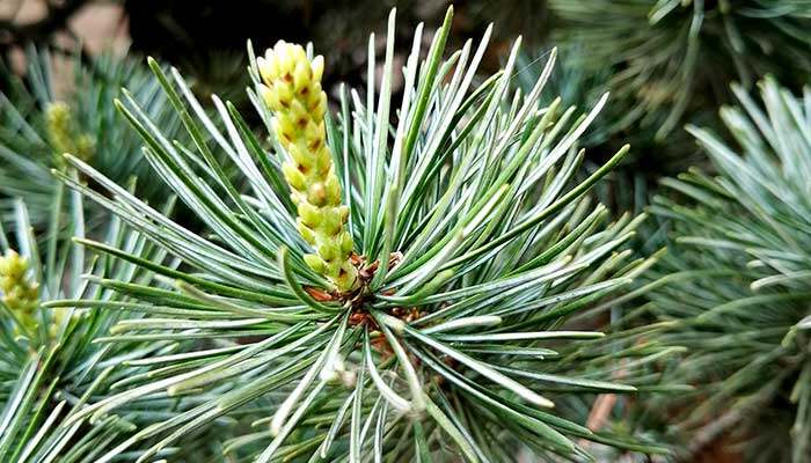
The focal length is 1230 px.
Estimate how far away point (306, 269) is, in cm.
21.6
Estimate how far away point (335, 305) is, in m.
0.215
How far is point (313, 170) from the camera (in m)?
0.202
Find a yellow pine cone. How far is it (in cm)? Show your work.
Pixel: (309, 159)
Opposite edges: (279, 41), (342, 291)
Span in the image = √((342 − 279)² + (291 − 41)²) = 258 px
True span ≈ 4.2 cm
Depth = focal length × true span ÷ span in the image = 1230 × 4.2 ÷ 258 = 20.0 cm
